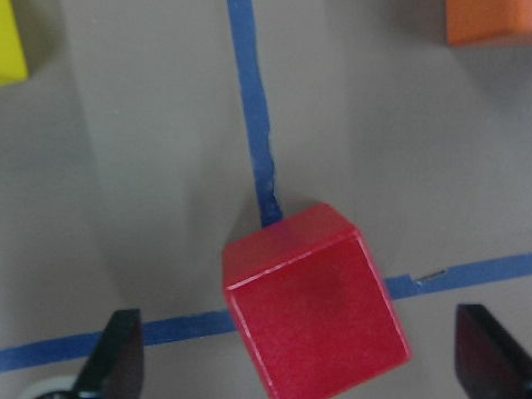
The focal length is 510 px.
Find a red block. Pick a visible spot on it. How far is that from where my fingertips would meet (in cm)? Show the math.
Where the fingertips would meet: at (294, 318), depth ≈ 16.0 cm
Red block: at (309, 303), depth ≈ 19.2 cm
Forward = object depth - fingertip depth = 19.2 - 16.0 = 3.2 cm
Right of the fingertips ≈ 0.8 cm
Down from the fingertips ≈ 0.6 cm
Total distance = √(forward² + right² + down²) = √(3.2² + 0.8² + 0.6²) = 3.4 cm
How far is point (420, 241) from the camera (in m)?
0.244
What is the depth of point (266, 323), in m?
0.191
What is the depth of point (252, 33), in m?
0.230
